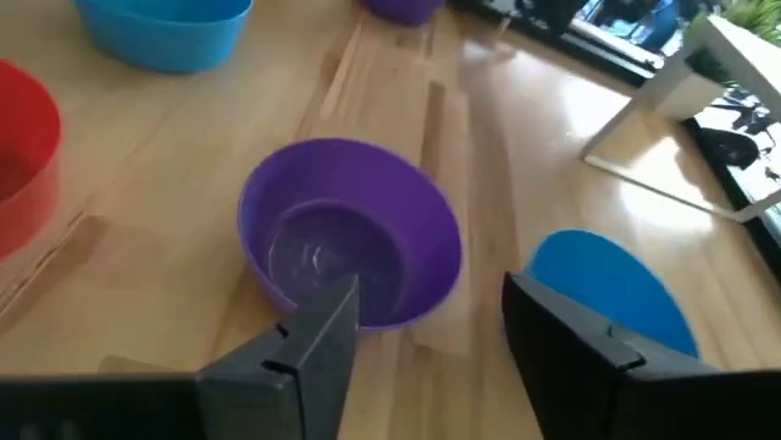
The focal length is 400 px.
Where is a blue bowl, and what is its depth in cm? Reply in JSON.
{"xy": [172, 36], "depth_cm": 25.5}
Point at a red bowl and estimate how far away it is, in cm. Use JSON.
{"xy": [28, 109], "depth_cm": 19.2}
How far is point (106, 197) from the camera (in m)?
0.212
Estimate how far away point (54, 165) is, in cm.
18.1
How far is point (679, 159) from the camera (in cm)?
50.9
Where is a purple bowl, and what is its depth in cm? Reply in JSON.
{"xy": [345, 214], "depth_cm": 25.8}
